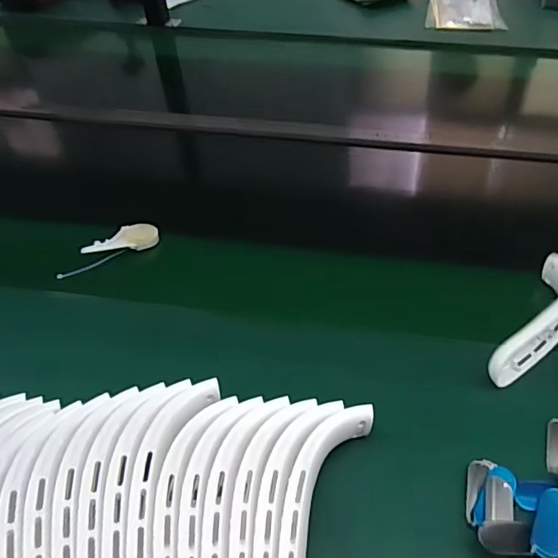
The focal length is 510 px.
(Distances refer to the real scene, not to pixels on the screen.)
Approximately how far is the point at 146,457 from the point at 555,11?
4.313ft

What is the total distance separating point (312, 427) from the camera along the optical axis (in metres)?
0.431

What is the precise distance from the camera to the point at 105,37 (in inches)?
53.75

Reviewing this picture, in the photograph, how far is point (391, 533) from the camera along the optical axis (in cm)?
41.8

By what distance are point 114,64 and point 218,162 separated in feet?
1.219

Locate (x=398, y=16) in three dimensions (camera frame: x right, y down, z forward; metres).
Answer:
(0.294, -0.637, 1.221)

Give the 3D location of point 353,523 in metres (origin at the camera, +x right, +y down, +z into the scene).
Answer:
(0.064, 0.208, 0.424)

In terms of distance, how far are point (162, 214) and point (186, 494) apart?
1230mm

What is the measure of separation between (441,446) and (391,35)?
3.479ft

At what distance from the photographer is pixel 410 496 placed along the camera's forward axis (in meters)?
0.430

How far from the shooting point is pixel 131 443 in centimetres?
43.3

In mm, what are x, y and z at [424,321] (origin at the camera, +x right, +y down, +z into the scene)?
(224, 65, 757)

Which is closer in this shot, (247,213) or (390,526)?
(390,526)

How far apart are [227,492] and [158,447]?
7.1 cm

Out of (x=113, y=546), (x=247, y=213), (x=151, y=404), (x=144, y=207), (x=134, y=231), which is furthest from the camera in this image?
(x=247, y=213)

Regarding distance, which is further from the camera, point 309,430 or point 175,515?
point 309,430

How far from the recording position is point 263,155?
1763 mm

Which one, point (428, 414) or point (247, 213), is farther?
point (247, 213)

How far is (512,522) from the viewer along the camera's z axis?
38.0cm

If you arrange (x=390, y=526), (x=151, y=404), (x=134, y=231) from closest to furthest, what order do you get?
(x=390, y=526) → (x=151, y=404) → (x=134, y=231)

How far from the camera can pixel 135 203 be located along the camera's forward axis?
4.858ft

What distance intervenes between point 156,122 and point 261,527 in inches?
44.96

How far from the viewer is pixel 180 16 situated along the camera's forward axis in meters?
1.278
